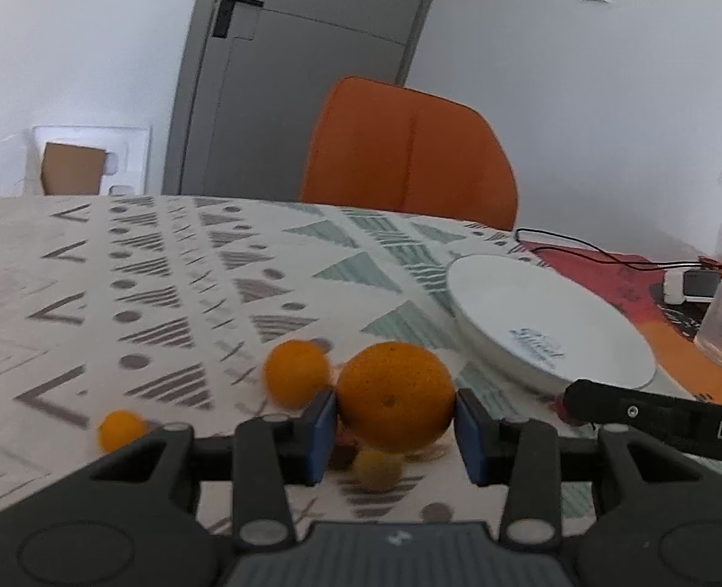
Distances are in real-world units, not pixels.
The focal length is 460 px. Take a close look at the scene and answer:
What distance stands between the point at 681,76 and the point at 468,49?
812 millimetres

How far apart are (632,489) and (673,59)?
3.624ft

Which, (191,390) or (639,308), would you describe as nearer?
(191,390)

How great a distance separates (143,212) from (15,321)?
0.679ft

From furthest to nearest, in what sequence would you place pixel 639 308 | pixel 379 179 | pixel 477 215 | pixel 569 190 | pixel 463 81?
pixel 463 81, pixel 569 190, pixel 477 215, pixel 379 179, pixel 639 308

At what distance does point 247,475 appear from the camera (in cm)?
7.7

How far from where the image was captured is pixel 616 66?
89.5 cm

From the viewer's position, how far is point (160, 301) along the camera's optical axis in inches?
11.83

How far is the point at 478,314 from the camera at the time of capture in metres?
0.381

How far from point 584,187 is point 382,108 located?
0.572 m

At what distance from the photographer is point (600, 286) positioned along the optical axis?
596 millimetres

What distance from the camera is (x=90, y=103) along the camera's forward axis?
127.7 cm

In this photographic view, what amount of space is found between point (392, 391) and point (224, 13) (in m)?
1.607

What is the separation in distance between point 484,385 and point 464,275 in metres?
0.118

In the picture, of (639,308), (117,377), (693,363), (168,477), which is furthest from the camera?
(639,308)

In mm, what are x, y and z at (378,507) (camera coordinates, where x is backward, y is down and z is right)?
(-207, 105, 7)

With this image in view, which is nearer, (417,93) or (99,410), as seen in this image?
(99,410)

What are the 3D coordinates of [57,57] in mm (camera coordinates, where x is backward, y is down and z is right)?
(-1132, -782, -1045)

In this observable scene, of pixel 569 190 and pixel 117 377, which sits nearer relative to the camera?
pixel 117 377

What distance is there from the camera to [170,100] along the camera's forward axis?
4.622 feet

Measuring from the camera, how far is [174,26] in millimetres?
1268

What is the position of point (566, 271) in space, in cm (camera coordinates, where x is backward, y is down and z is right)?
(-60.7, -3.1, 29.3)

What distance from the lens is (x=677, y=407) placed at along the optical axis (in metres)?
0.121
